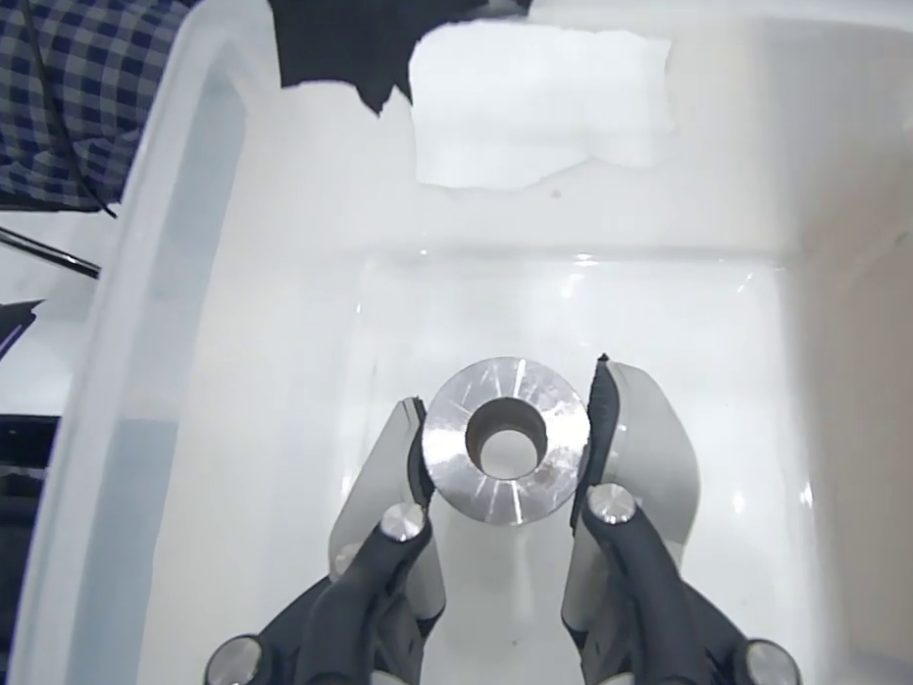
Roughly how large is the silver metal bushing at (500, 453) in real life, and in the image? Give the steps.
Actual span: about 3.8 cm
Endpoints: (485, 521), (522, 358)
Span in the image = sqrt((522 - 485)^2 + (521 - 358)^2) = 167 px
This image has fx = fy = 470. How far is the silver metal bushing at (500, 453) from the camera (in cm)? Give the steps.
Distance = focal length * actual span / span in the image = 470 * 3.8 / 167 = 10.7 cm
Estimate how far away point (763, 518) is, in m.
0.16
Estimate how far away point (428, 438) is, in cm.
10.6
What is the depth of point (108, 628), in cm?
8.1
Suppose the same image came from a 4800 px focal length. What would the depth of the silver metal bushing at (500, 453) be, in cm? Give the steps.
Distance = focal length * actual span / span in the image = 4800 * 3.8 / 167 = 109.2 cm
